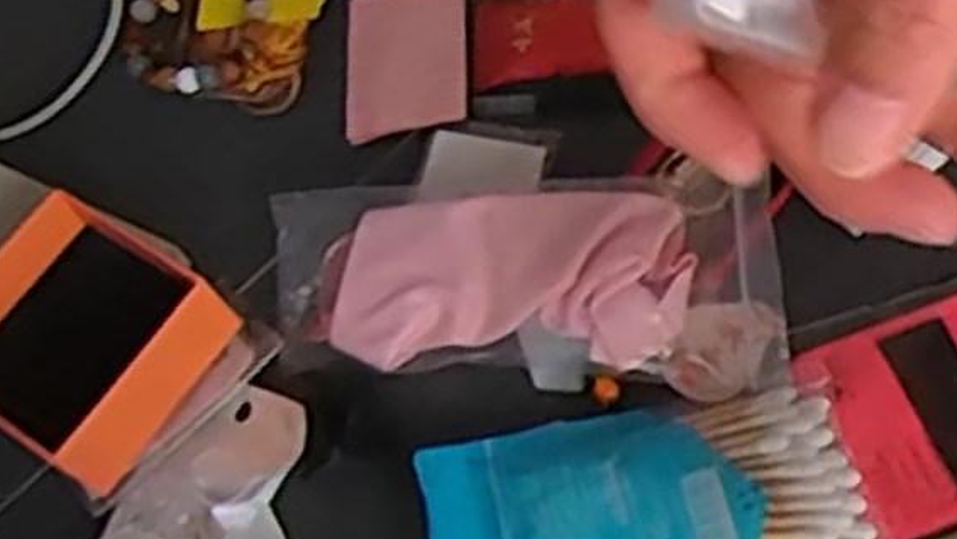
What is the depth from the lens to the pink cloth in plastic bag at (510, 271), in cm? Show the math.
Edges: (336, 284), (691, 284)
Physical size across the view ≈ 12.7 cm
Size in pixels = 691 − 336 = 355 px
Focal length ≈ 1330 px
Depth = focal length × physical size ÷ size in pixels = 1330 × 12.7 ÷ 355 = 47.6 cm
